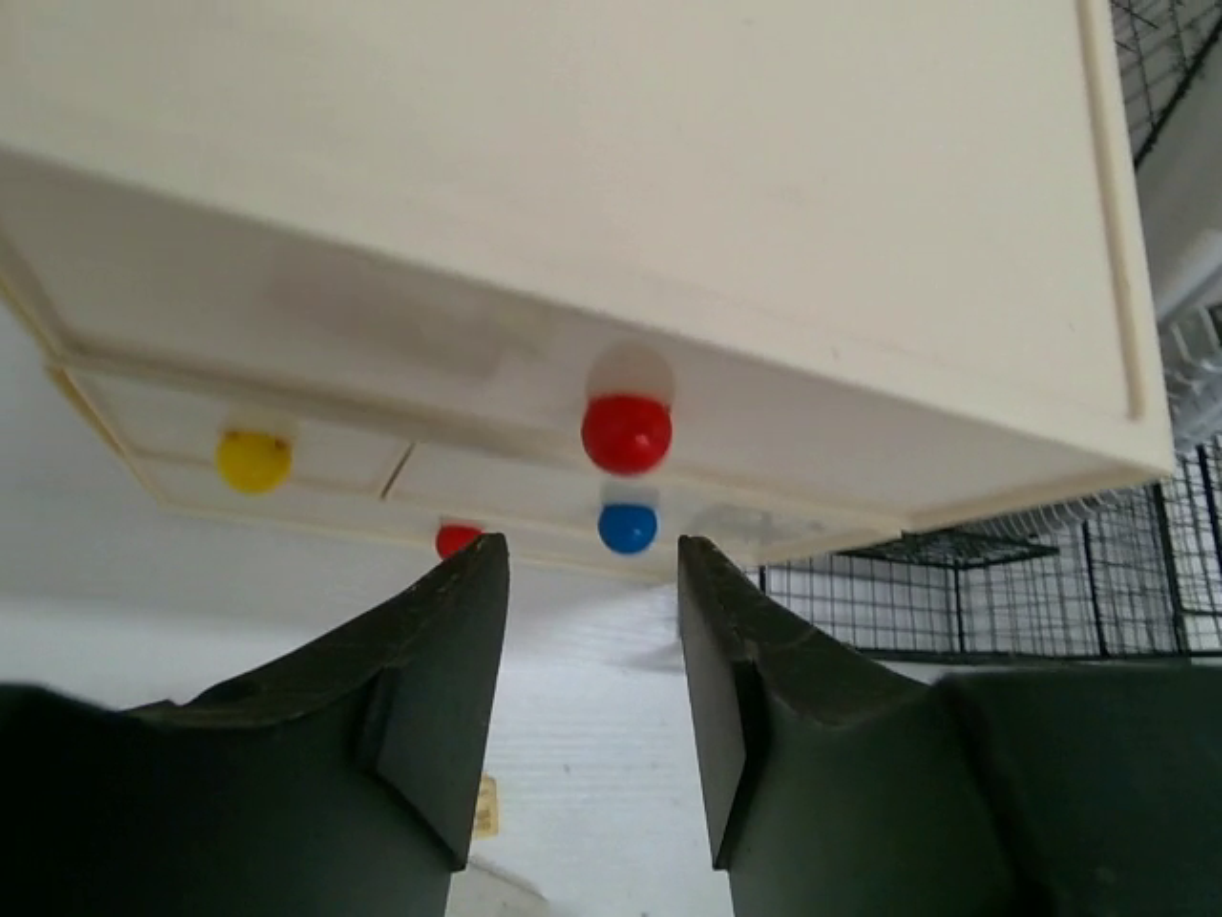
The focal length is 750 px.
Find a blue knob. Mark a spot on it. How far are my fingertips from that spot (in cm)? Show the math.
Where the fingertips would meet: at (586, 550), depth ~ 14.9 cm
Blue knob: at (625, 524), depth ~ 23.7 cm
Forward = object depth - fingertip depth = 23.7 - 14.9 = 8.8 cm
Right of the fingertips ~ 0.9 cm
Down from the fingertips ~ 0.1 cm
Straight-line distance = sqrt(forward**2 + right**2 + down**2) = sqrt(8.8**2 + 0.9**2 + 0.1**2) = 8.8 cm
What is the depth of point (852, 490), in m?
0.200
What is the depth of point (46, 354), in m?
0.146
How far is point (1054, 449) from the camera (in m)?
0.157
